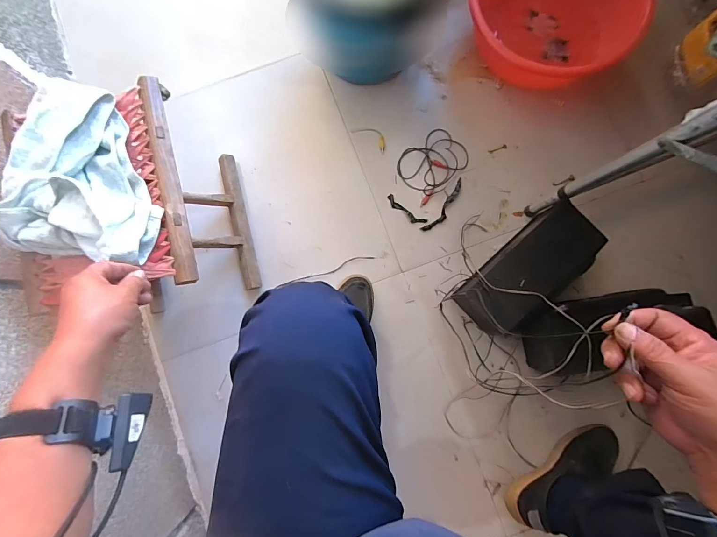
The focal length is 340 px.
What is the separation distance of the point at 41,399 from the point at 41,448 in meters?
0.045

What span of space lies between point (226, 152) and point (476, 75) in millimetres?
626

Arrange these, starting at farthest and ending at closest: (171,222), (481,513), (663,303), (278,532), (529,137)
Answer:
(529,137)
(481,513)
(663,303)
(171,222)
(278,532)

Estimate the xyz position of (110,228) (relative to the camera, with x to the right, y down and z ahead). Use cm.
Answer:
(-33.6, -5.4, 46.8)

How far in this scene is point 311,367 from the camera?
0.932ft

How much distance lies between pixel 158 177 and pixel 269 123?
15.32 inches

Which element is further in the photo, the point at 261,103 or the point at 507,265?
the point at 261,103

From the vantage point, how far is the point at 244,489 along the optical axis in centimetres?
28.2

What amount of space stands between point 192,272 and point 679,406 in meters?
0.553

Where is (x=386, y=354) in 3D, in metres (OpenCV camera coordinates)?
(0.064, 0.194, 0.767)

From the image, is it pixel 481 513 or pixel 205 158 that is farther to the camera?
pixel 205 158

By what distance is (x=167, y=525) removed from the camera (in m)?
0.652

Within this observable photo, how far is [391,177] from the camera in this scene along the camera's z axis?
2.642 ft

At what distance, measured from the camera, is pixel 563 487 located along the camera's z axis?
0.610 metres

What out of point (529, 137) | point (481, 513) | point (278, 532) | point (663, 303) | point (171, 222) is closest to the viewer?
point (278, 532)

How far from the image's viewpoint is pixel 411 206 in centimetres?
79.5

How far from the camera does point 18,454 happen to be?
0.873ft

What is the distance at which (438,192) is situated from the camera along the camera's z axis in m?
0.797

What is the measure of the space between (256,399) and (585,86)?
0.967 m

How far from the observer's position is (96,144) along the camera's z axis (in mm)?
493

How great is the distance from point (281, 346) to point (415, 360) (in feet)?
1.749

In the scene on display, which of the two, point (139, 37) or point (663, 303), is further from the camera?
point (139, 37)

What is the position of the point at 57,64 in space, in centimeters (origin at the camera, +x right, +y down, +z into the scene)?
(-69.8, -47.4, 80.5)
